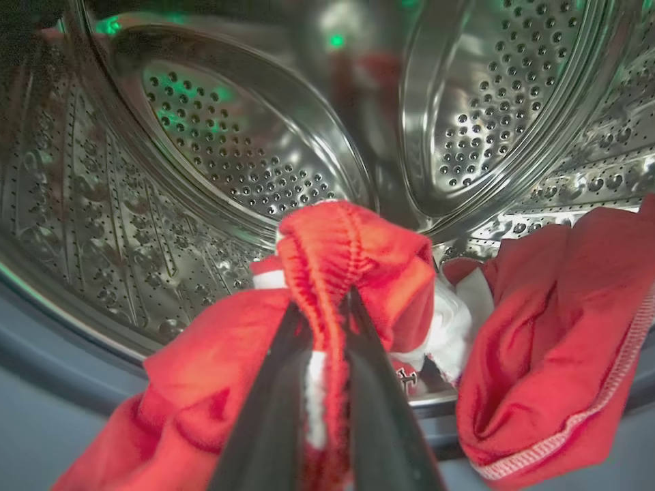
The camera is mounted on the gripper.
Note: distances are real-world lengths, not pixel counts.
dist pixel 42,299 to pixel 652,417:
10 inches
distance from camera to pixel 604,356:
4 inches
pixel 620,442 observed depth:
4 inches
